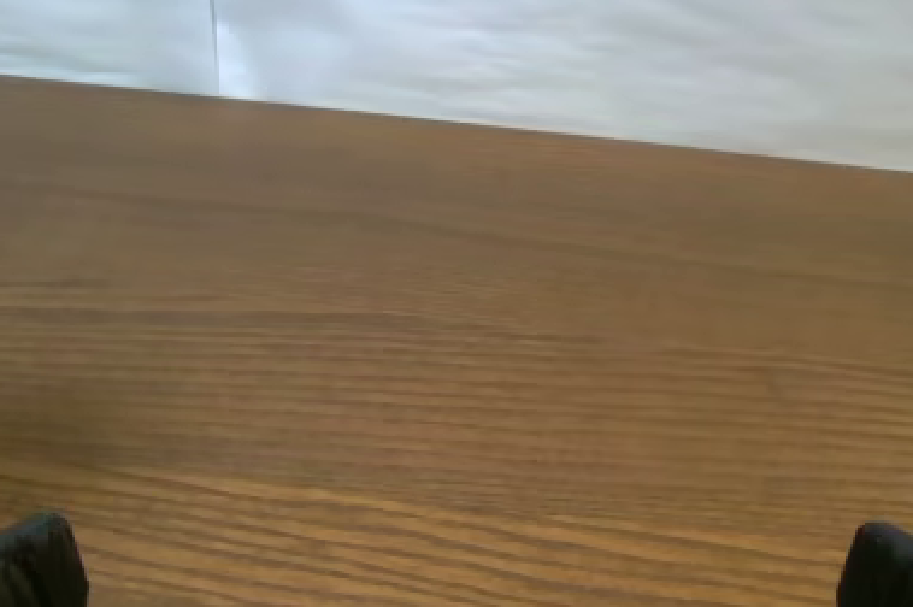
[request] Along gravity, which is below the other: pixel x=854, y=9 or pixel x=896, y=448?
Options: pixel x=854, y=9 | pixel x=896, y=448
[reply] pixel x=896, y=448
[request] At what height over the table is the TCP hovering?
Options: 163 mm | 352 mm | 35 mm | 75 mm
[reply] 163 mm
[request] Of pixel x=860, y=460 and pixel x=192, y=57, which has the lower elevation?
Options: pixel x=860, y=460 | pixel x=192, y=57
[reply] pixel x=860, y=460
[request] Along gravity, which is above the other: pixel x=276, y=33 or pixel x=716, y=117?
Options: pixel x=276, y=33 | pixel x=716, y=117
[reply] pixel x=276, y=33
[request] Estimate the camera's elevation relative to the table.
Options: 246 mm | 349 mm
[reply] 246 mm
